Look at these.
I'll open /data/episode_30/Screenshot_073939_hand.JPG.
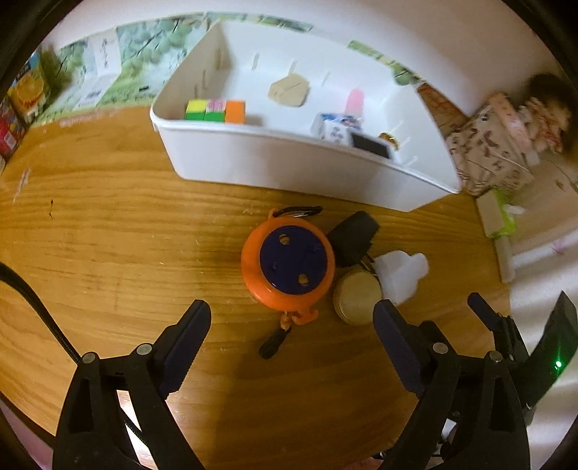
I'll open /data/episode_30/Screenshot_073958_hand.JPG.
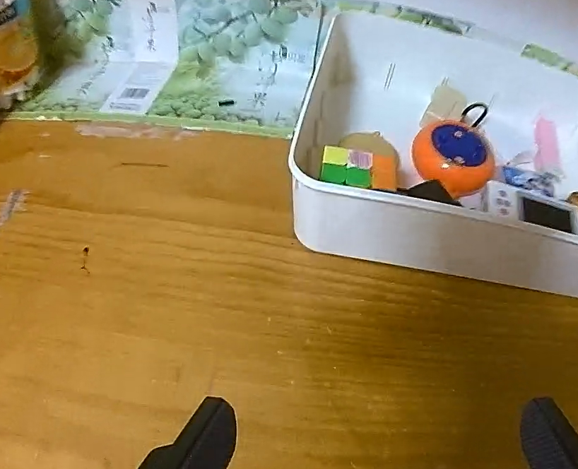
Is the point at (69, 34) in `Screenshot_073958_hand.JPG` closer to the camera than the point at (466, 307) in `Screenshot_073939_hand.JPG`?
No
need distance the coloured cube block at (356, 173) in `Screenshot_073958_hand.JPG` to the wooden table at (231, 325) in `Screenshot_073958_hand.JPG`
13.7 cm
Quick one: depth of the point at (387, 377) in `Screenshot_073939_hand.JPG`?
19.6 cm
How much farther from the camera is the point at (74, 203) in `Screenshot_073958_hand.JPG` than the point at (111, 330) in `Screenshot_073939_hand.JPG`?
21.7 cm
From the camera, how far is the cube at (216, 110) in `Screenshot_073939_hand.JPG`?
16.3 cm
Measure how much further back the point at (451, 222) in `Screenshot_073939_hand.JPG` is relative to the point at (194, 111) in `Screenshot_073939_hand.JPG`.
15.0 cm
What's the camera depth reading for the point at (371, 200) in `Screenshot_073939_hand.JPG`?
23.5 cm
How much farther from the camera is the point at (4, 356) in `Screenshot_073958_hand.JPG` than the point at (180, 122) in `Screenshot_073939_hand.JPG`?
15.5 cm
